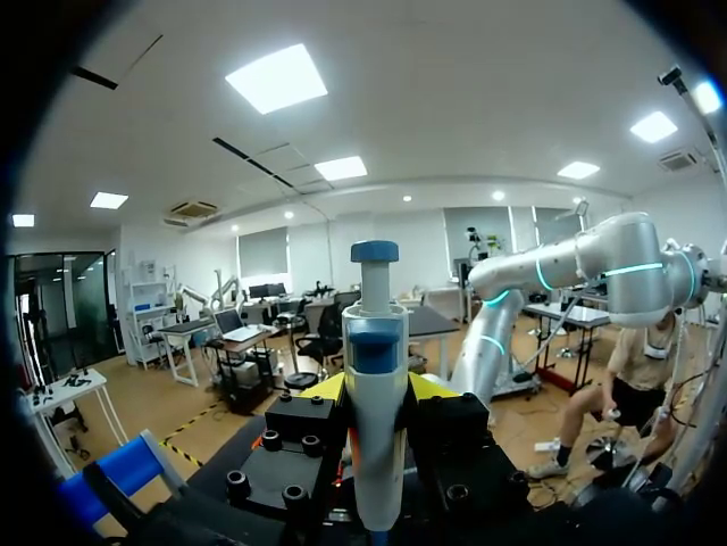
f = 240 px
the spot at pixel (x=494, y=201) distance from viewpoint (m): 4.5
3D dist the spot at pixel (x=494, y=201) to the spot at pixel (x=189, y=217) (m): 6.1
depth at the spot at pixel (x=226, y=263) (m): 5.4
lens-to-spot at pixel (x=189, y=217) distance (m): 3.4
